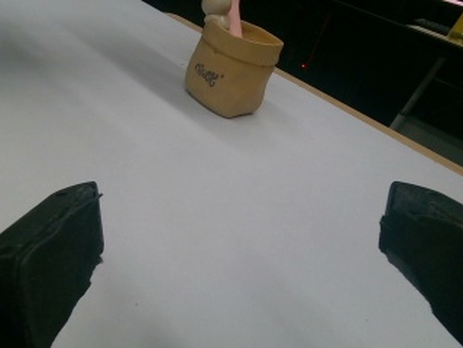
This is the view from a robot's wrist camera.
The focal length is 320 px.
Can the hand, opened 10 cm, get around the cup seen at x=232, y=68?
Yes.
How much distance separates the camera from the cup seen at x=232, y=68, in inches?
11.2
